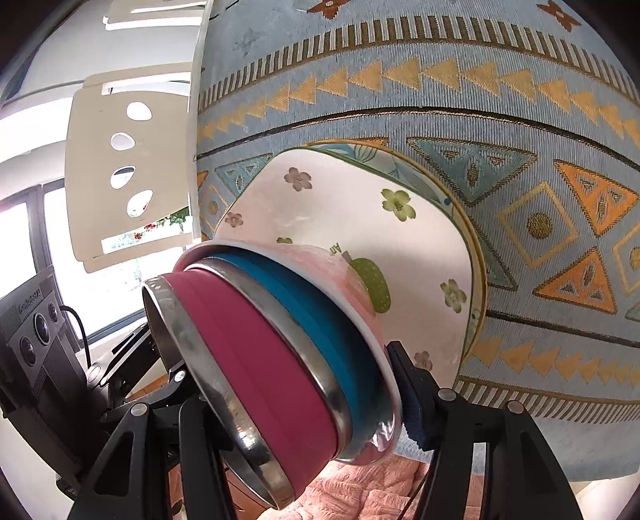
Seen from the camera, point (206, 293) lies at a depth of 8 cm.
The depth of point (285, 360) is 8 cm.
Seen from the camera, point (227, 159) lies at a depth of 18 cm.
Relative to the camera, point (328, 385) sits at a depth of 8 cm.
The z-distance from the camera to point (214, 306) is 8 cm.
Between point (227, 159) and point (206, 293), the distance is 15 cm.
